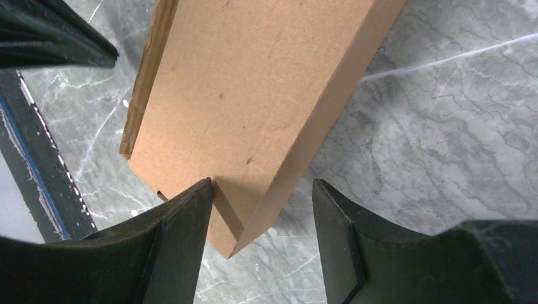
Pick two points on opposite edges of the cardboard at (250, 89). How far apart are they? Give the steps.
True size ≈ 11.3 cm
Edge pixels: (150, 30), (326, 135)
Size in pixels = √((326 - 150)² + (135 - 30)²) = 205 px
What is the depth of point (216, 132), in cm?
14.3
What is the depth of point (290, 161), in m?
0.14
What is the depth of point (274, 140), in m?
0.13
